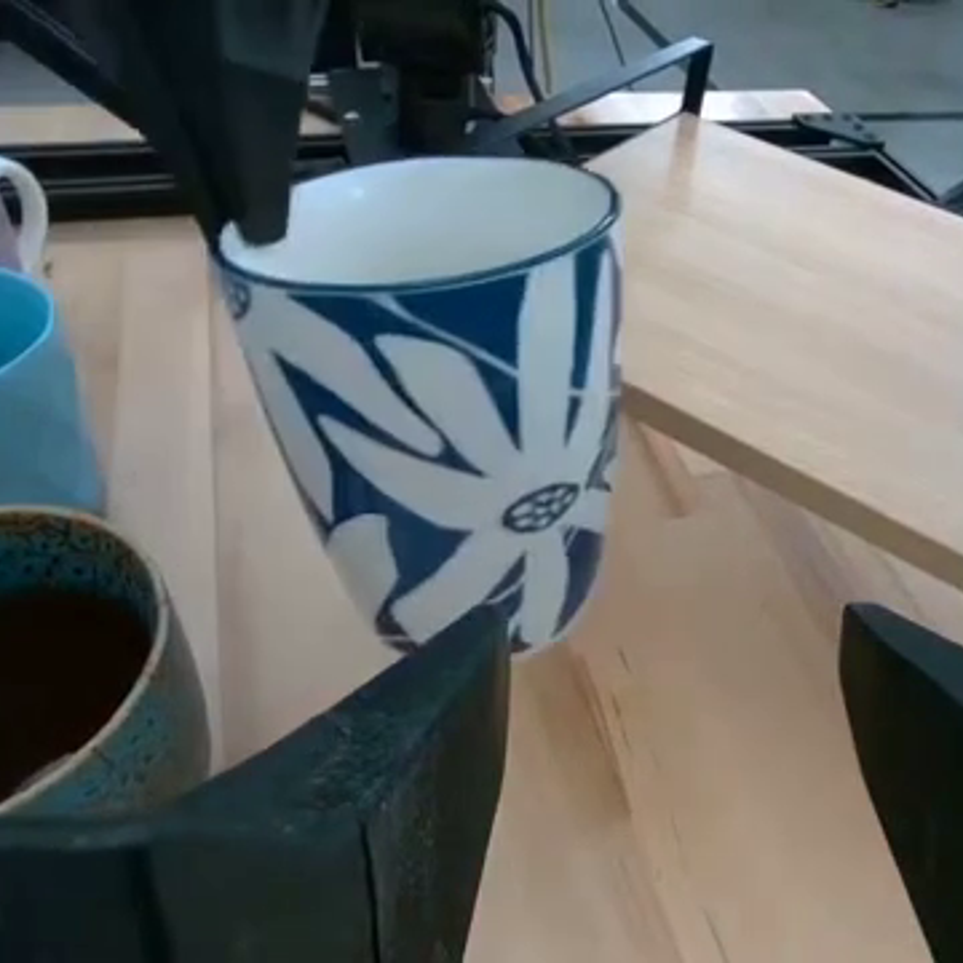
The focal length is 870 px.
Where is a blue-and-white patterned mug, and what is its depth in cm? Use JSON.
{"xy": [429, 306], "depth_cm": 15.5}
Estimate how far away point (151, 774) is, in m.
0.230
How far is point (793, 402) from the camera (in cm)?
27.0
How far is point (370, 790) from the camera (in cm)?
6.2
